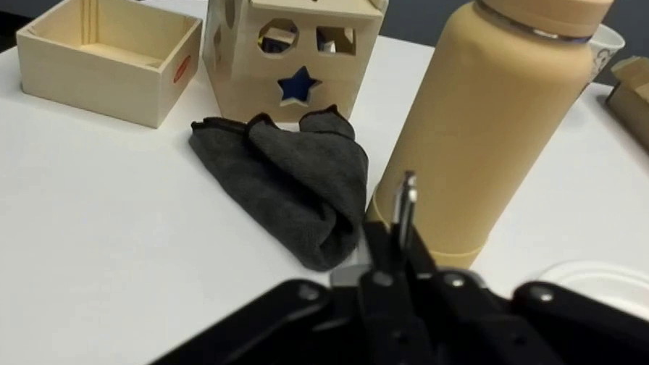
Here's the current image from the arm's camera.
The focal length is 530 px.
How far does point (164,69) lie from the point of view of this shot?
0.464 metres.
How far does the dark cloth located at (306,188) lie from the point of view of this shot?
0.436 metres.
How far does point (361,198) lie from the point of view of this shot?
0.438 metres.
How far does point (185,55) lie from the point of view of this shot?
0.522 metres.
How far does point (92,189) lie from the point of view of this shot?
0.411 metres.
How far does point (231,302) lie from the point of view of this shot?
0.363 metres.
